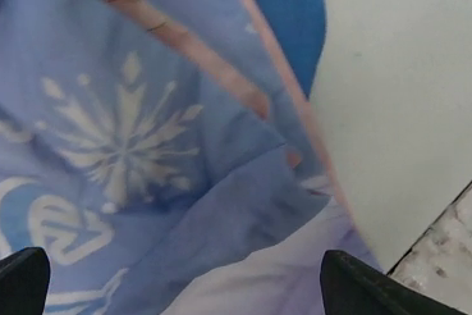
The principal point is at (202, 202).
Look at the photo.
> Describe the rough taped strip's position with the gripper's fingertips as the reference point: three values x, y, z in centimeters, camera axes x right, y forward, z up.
13.2, 12.6, -1.0
